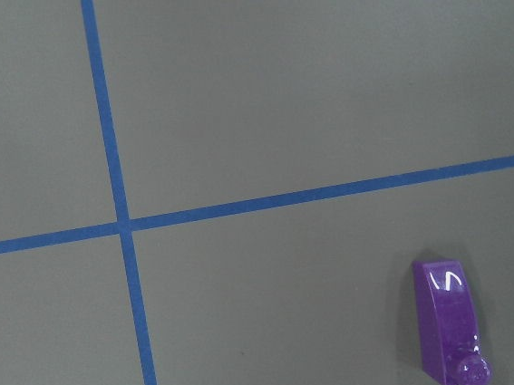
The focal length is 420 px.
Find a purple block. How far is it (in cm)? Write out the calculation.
Pixel: (453, 361)
Edges: (445, 260), (458, 384)
Size in the image = √((458 − 445)² + (384 − 260)²) = 125 px
Physical size ≈ 9.3 cm
Depth = focal length × physical size / size in the image = 420 × 9.3 / 125 = 31.2 cm
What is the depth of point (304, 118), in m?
0.353
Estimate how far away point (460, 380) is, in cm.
30.5
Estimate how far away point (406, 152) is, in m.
0.356
